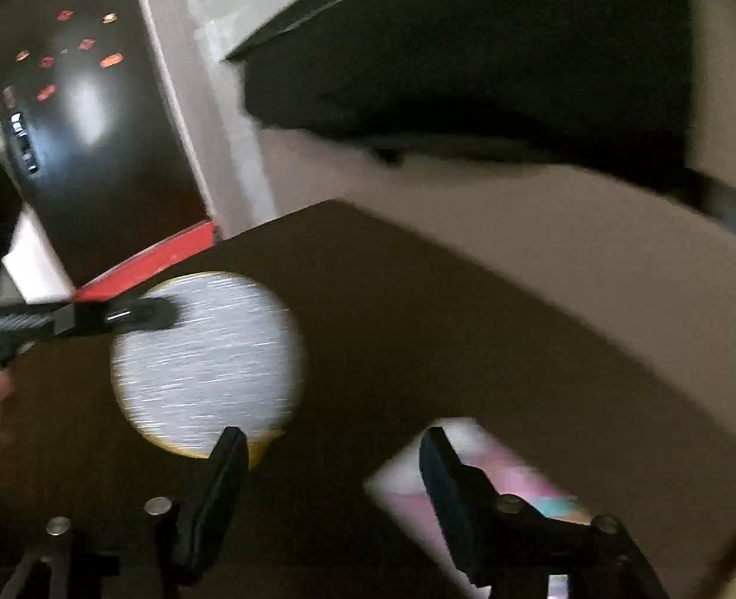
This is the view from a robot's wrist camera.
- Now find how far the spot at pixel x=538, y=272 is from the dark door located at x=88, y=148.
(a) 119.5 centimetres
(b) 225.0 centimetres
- b
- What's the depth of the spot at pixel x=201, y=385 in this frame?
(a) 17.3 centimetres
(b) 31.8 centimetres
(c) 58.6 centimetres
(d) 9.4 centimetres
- a
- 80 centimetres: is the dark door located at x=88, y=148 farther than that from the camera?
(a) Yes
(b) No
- a
